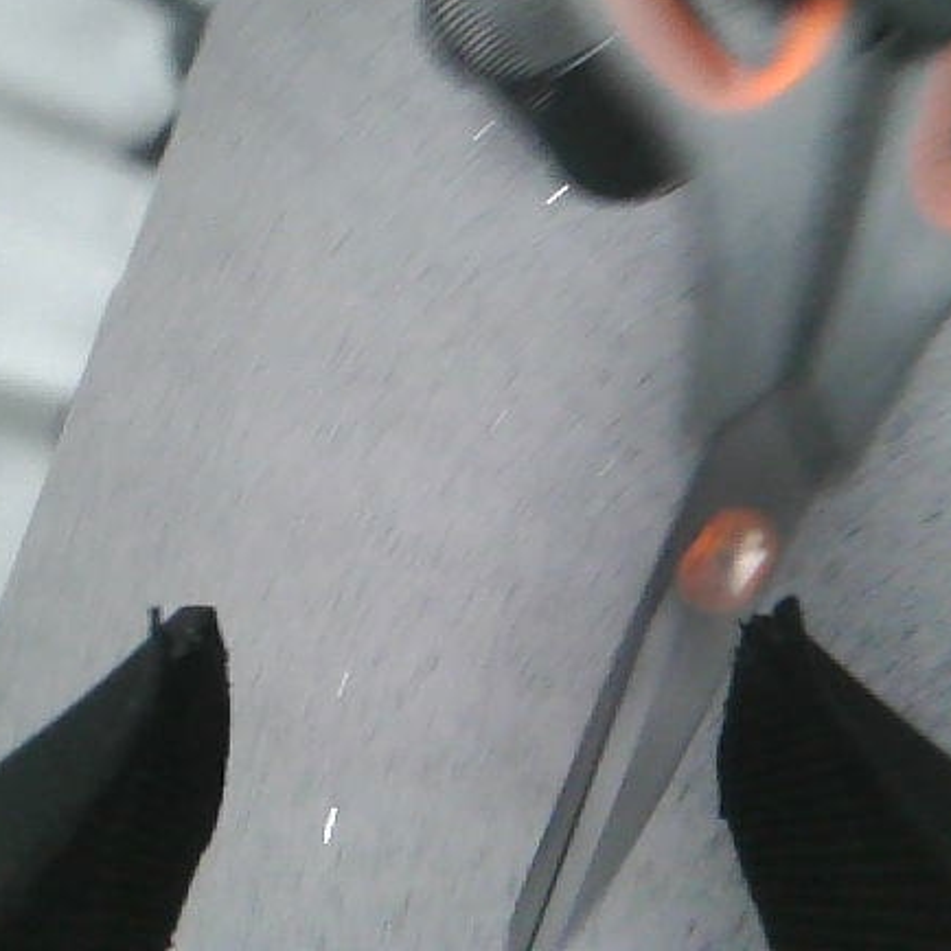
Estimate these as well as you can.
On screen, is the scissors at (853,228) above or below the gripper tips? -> above
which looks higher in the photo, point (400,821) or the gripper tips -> the gripper tips
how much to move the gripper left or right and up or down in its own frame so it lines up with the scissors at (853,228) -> right: 7.0cm; up: 2.8cm
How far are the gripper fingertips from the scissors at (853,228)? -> 12.3cm
